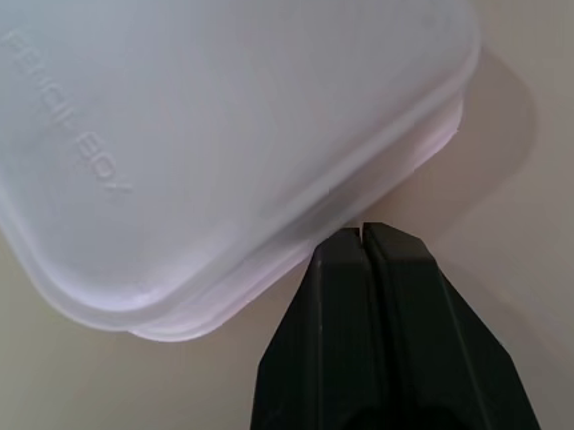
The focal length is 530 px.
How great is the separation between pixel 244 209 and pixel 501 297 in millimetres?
53

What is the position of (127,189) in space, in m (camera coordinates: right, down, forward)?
(-0.026, -0.004, 0.088)

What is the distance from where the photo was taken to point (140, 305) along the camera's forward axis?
0.269 ft

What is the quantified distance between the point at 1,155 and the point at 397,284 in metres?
0.071

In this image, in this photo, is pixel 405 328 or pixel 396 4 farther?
pixel 396 4

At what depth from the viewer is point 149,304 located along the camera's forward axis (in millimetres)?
82

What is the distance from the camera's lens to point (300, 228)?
0.088 m

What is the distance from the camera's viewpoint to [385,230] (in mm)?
78

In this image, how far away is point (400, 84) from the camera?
0.087m

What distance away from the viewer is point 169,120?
3.60 inches

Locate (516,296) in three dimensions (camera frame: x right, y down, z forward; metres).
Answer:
(0.044, 0.016, 0.098)

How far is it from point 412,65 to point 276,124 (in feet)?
0.084

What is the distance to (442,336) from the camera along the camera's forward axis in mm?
63

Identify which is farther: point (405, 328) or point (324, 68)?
point (324, 68)

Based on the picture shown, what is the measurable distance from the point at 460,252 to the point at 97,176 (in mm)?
69

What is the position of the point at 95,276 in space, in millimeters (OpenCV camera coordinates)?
(-30, 9, 84)

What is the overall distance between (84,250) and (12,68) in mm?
41

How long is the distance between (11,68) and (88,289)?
47 mm

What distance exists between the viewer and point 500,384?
6.0 centimetres

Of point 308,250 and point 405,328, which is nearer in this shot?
point 405,328

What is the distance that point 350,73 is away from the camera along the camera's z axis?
0.089 metres
